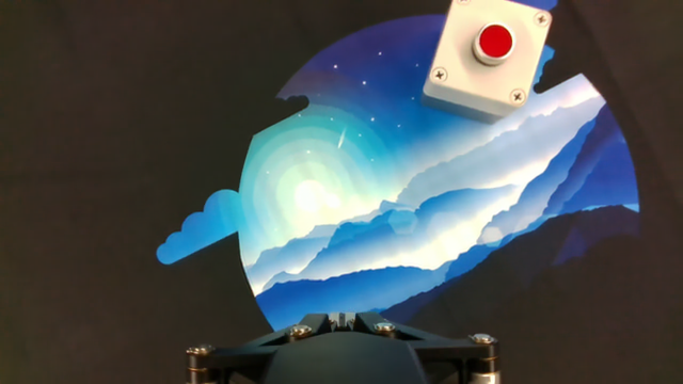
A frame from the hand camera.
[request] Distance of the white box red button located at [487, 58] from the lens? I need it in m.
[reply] 0.348
